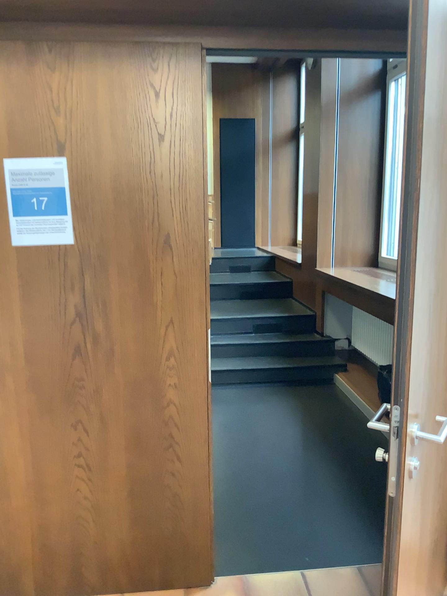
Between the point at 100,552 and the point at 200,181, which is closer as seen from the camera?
the point at 200,181

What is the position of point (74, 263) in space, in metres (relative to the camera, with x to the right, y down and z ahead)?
(-0.54, -0.10, 1.80)

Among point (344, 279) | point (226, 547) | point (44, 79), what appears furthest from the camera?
point (344, 279)

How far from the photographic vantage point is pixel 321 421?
144 inches

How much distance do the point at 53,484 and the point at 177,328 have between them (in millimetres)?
778

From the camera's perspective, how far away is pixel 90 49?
1.70 metres

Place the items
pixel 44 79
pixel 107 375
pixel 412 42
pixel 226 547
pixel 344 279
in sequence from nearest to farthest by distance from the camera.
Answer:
pixel 412 42 < pixel 44 79 < pixel 107 375 < pixel 226 547 < pixel 344 279

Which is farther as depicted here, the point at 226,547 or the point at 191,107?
the point at 226,547

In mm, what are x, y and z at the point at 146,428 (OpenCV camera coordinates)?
(-295, 532, 1927)

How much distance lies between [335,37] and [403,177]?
0.95 m

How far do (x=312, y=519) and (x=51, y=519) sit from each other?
1.27 m

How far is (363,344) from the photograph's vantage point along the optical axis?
4633 mm

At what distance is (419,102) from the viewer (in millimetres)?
1024

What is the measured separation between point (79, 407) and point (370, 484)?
179 cm

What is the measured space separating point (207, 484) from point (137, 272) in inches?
35.4

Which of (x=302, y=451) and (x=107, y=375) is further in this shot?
(x=302, y=451)

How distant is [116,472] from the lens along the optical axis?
6.37ft

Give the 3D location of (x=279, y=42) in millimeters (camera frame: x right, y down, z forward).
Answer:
(202, -886, 1762)

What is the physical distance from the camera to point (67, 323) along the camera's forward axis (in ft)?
5.99

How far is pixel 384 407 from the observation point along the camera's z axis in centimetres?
126

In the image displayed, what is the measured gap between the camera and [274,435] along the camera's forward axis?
344 centimetres

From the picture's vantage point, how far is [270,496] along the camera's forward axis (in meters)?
2.69

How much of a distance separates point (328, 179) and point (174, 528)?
3826 mm
